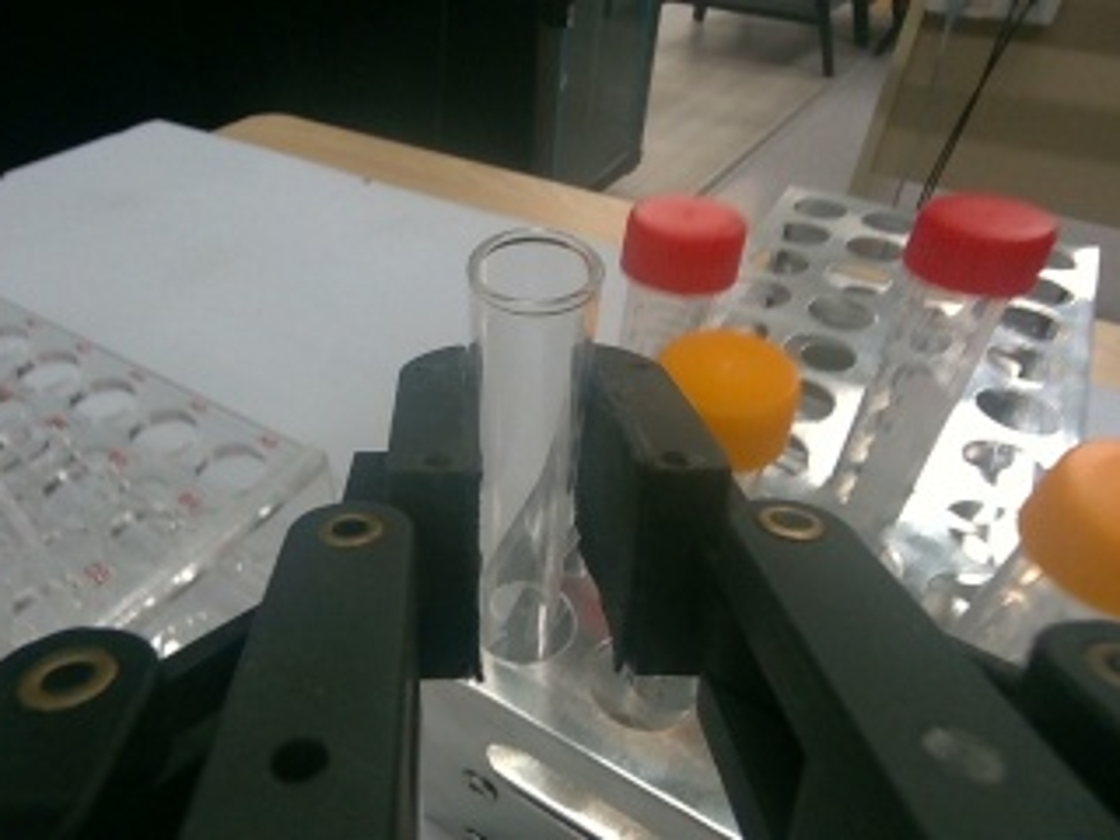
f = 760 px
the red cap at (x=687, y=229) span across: 0.020 m
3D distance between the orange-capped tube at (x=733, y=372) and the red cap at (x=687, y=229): 0.035 m
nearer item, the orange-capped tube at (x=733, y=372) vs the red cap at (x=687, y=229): the orange-capped tube
